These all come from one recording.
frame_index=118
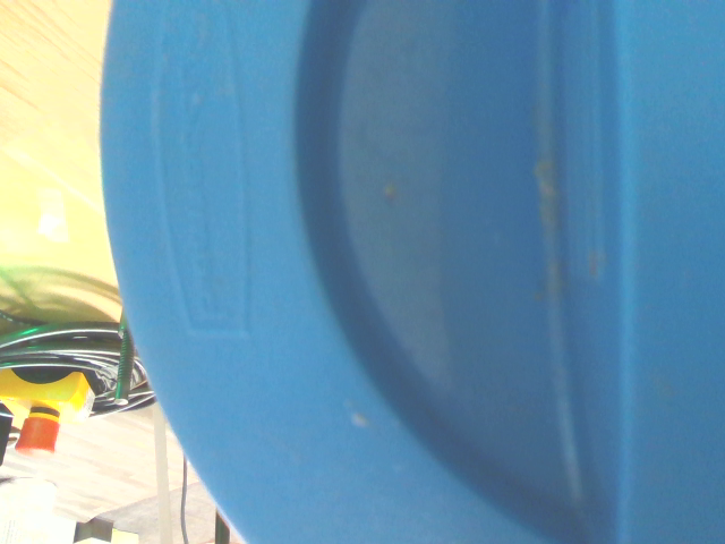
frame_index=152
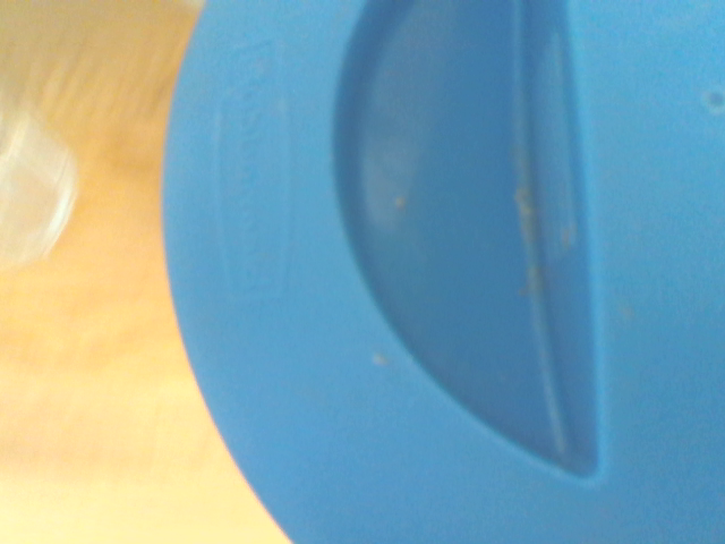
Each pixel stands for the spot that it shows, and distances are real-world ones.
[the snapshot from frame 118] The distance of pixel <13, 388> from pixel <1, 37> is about 40.2 centimeters.
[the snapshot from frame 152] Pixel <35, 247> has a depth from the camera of 40.0 centimeters.
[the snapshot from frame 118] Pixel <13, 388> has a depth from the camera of 62.2 centimeters.
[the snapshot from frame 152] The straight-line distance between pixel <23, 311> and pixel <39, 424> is 6.5 centimeters.
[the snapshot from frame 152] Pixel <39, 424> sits 38.0 centimeters from the camera.
